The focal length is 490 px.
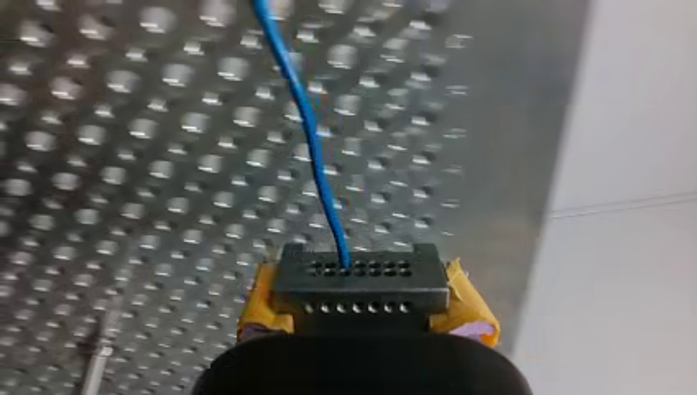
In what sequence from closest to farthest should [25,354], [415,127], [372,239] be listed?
[415,127], [372,239], [25,354]

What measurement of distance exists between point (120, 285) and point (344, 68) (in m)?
0.160

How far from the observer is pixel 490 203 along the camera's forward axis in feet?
0.780

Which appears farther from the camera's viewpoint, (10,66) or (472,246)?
(472,246)

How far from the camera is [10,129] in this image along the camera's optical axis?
0.186 meters

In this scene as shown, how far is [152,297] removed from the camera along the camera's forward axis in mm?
258

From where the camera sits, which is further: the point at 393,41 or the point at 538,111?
the point at 538,111

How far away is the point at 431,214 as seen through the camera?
0.239 m

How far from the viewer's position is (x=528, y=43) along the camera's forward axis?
185 millimetres

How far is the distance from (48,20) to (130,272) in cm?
12.4

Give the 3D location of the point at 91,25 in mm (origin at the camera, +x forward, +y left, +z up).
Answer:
(164, 86, 61)

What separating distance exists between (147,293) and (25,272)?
0.055 meters

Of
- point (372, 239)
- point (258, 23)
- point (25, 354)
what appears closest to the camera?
point (258, 23)

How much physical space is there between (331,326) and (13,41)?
14.5 cm

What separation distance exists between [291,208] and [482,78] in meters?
0.099

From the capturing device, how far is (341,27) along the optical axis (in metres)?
0.173

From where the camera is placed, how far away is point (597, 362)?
45.7 cm

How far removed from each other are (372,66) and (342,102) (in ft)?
0.060

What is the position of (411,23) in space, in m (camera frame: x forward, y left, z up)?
(0.175, -0.022, 0.066)

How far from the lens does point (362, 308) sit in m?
0.114

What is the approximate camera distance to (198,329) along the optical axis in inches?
11.07

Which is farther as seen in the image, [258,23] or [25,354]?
[25,354]

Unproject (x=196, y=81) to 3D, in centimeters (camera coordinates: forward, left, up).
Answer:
(18.1, 5.6, 4.7)
